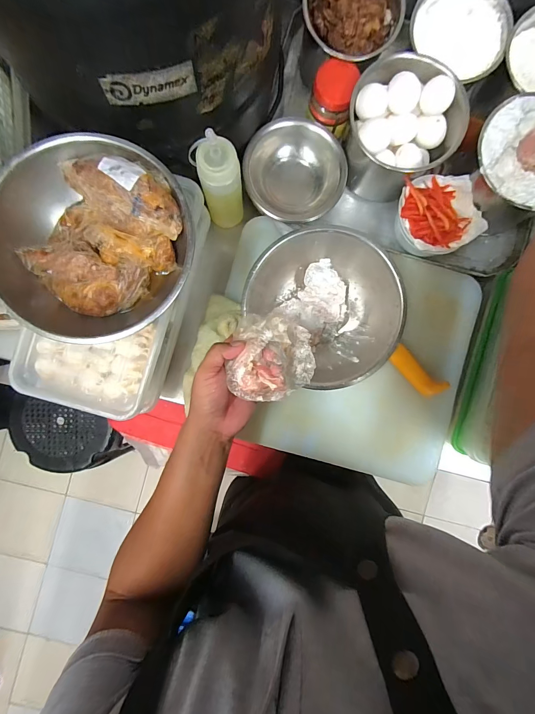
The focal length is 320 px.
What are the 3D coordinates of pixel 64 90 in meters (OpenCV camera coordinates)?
(-0.212, -0.278, 0.336)

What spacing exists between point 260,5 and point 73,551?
1741mm

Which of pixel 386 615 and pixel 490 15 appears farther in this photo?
pixel 490 15

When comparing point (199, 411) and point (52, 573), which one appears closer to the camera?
point (199, 411)

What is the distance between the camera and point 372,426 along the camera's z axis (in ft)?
1.642

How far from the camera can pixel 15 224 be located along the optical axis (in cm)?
35.3

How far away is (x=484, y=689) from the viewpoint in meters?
0.137

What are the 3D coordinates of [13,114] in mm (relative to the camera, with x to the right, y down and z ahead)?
(-341, -325, 431)

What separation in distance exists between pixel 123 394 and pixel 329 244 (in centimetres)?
35.3

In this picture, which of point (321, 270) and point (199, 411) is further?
point (321, 270)

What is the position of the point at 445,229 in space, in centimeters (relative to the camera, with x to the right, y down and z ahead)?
(25.3, -18.1, 45.6)

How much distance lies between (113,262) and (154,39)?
0.203 m

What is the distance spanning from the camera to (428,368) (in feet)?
1.623

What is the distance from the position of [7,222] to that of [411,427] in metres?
0.583

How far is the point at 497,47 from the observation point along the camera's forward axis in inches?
17.17

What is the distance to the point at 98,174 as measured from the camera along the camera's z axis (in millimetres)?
327

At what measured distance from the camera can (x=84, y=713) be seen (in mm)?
228

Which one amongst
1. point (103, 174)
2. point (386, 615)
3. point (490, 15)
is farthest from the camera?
point (490, 15)

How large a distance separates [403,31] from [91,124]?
1.479 ft

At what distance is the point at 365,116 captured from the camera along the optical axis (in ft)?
1.421

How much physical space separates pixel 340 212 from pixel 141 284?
1.162 ft

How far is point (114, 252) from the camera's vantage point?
0.358 metres

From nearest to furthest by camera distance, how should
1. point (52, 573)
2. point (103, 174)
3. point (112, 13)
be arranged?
point (112, 13)
point (103, 174)
point (52, 573)
